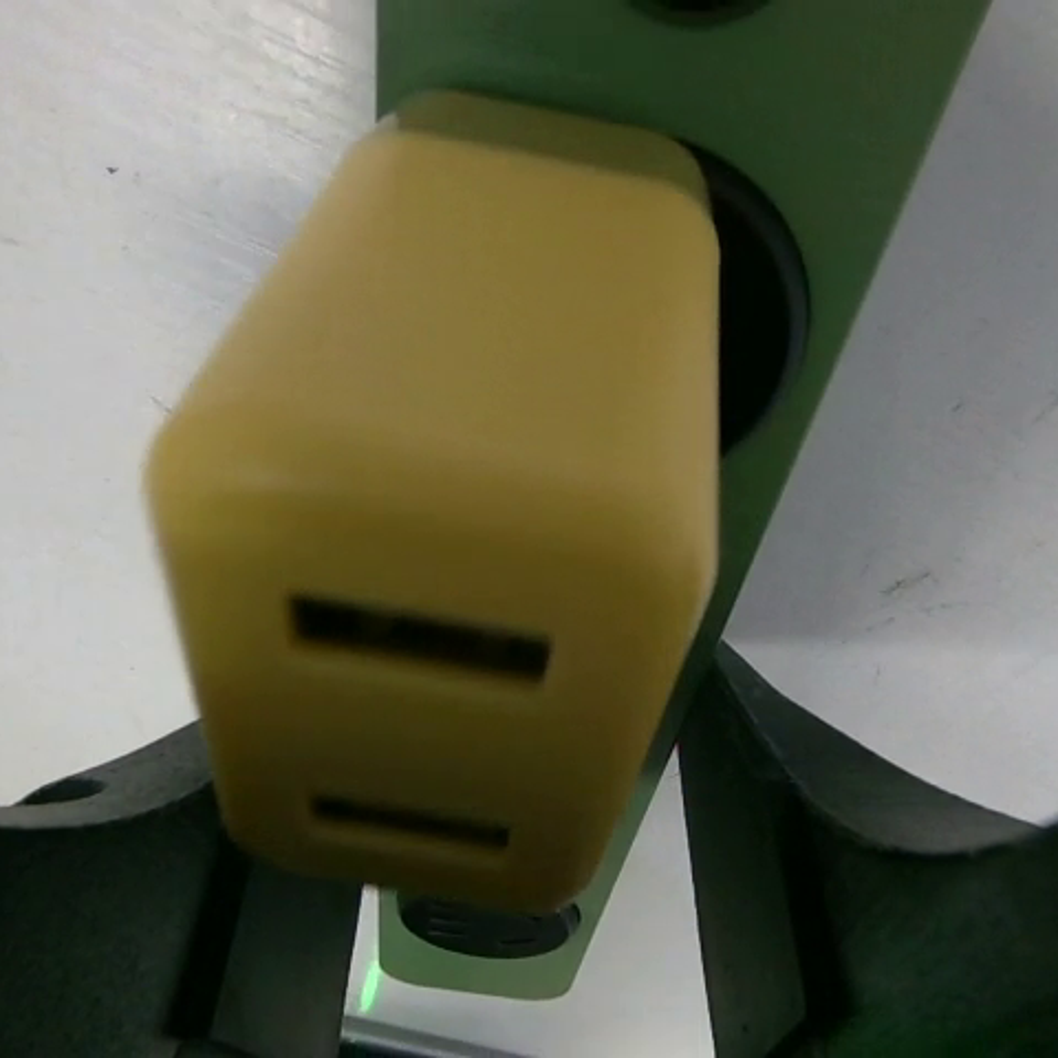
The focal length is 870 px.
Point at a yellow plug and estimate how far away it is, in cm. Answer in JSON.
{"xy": [433, 479], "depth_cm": 4.9}
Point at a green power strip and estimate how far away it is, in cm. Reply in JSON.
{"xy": [821, 98], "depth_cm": 6.7}
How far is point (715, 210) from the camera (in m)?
0.074
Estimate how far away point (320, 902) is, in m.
0.100
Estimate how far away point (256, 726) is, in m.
0.062
